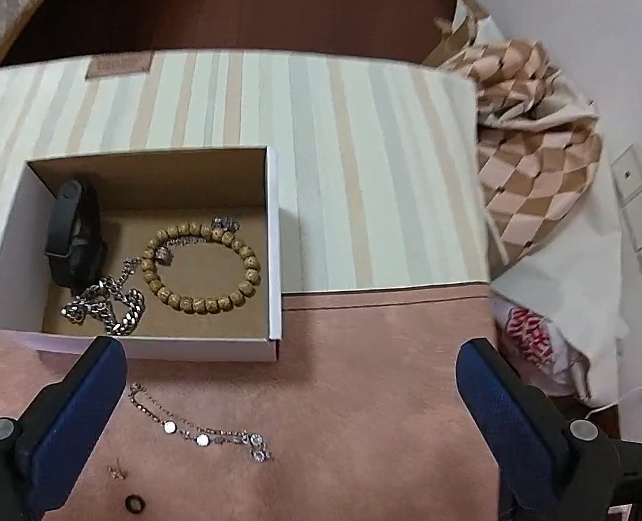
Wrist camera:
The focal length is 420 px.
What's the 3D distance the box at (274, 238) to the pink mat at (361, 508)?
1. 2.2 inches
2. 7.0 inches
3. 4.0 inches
2.
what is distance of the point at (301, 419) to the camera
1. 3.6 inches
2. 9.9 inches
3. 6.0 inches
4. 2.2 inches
2.
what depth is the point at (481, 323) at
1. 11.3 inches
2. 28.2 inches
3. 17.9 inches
1.
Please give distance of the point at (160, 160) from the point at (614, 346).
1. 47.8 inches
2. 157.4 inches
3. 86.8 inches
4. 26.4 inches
4.
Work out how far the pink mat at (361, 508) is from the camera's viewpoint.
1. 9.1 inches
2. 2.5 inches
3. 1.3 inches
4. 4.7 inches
1.
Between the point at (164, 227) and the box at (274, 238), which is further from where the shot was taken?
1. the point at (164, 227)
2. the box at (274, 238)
1.
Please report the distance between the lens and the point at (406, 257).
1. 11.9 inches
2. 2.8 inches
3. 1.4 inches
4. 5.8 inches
1.
